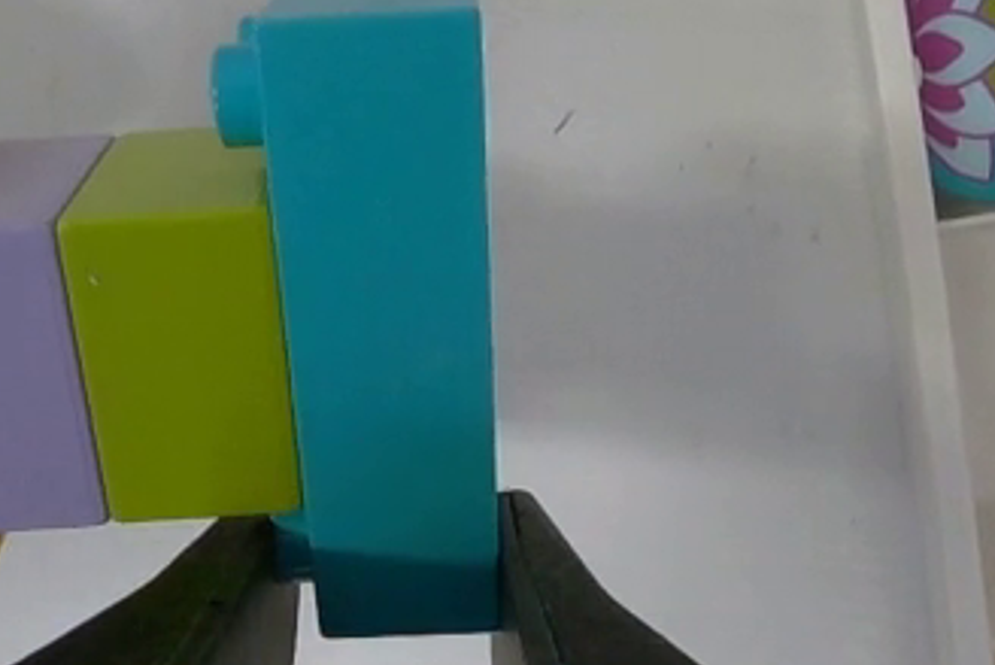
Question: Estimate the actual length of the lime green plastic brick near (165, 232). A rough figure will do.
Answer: Around 40 mm

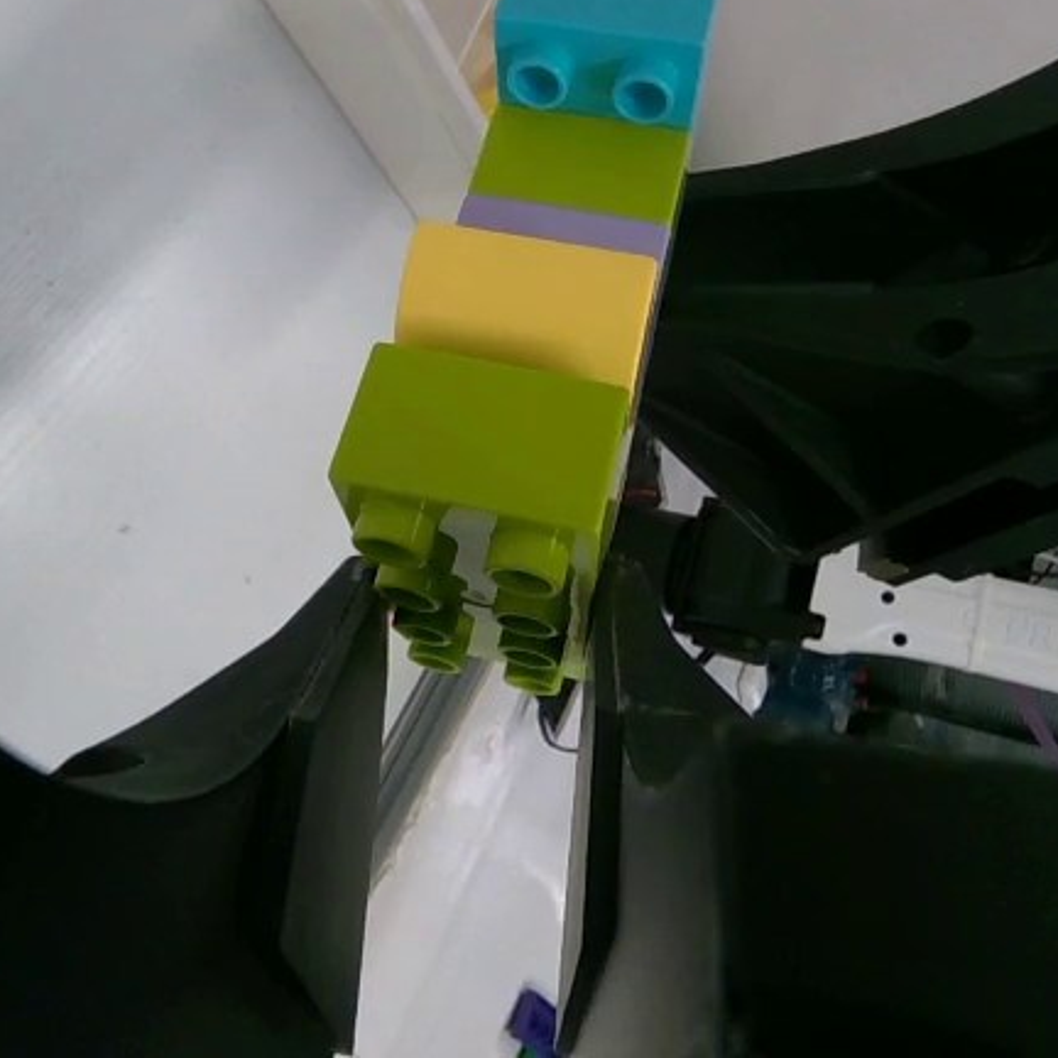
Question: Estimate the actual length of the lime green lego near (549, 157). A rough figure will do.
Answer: Around 31 mm

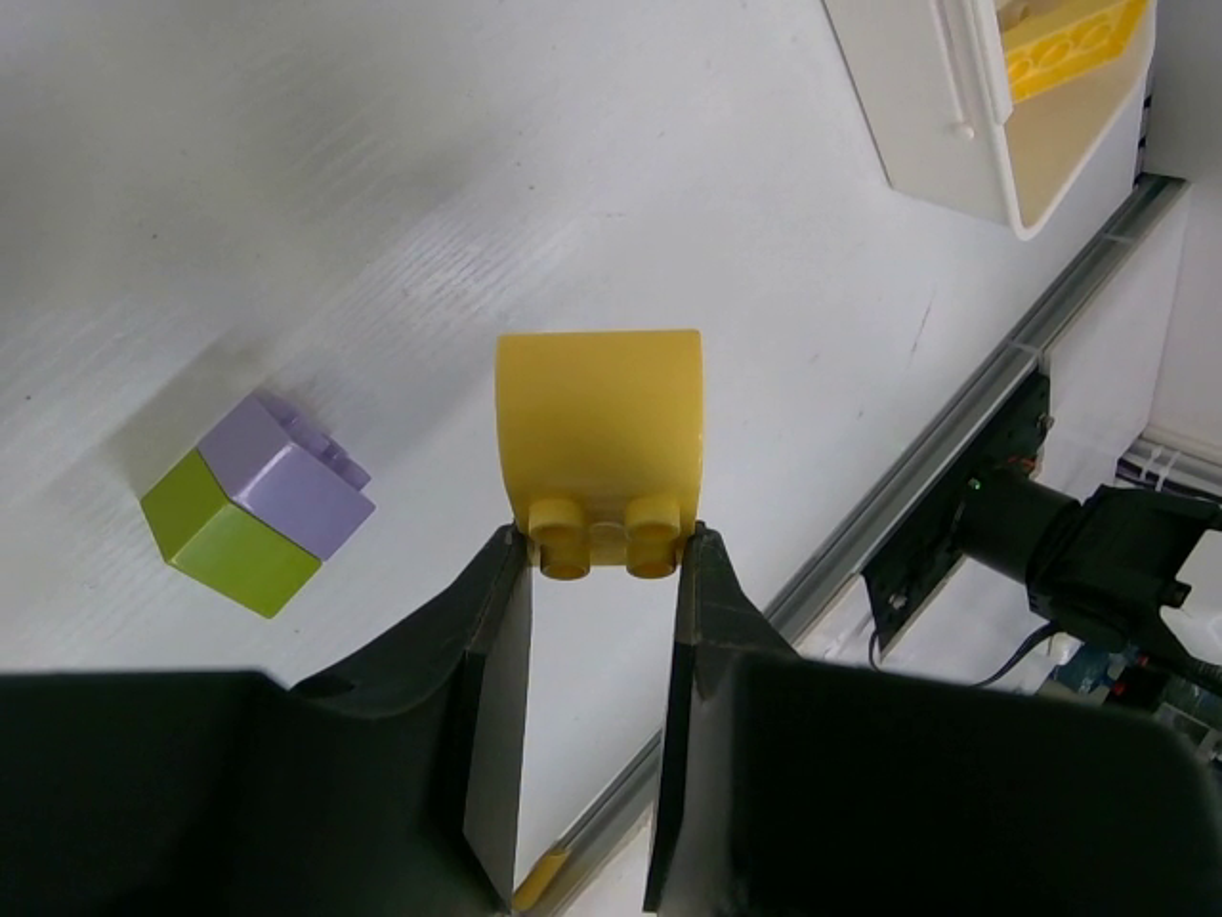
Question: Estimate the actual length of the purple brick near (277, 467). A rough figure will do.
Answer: Around 43 mm

